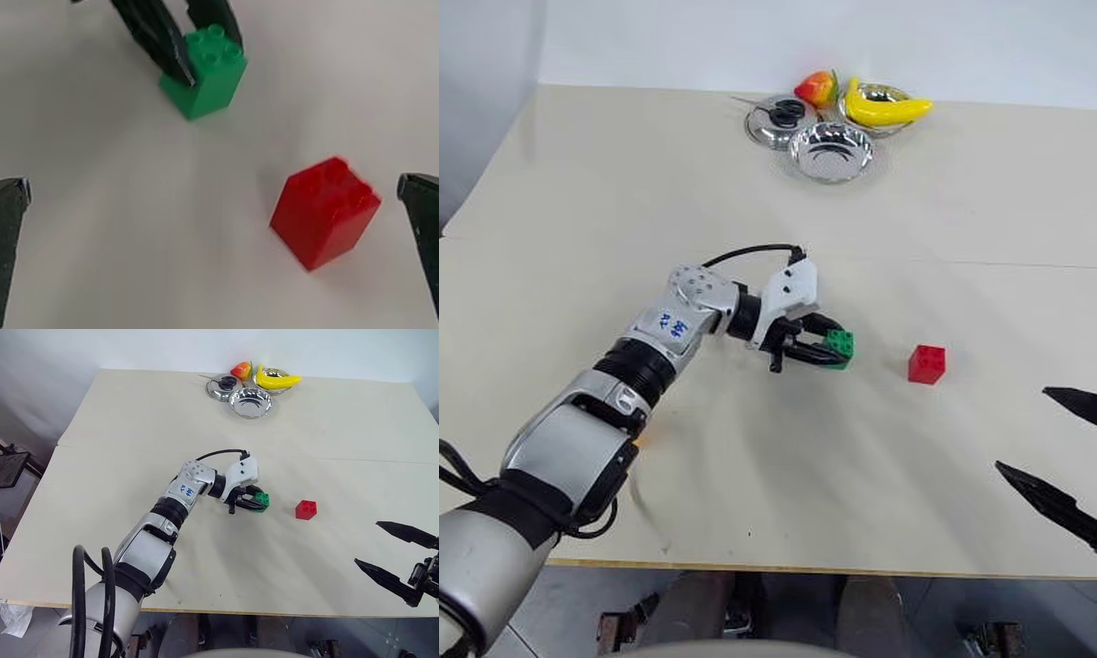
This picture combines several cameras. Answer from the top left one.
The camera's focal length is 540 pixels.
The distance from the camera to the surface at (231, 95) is 0.313 m.
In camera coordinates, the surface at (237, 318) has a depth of 0.236 m.
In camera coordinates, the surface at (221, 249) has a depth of 0.259 m.
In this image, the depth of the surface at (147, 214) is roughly 0.264 m.
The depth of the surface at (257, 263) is 0.256 m.
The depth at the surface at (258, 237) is 0.266 m.
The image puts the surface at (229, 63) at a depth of 0.290 m.
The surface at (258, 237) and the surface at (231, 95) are 0.090 m apart.
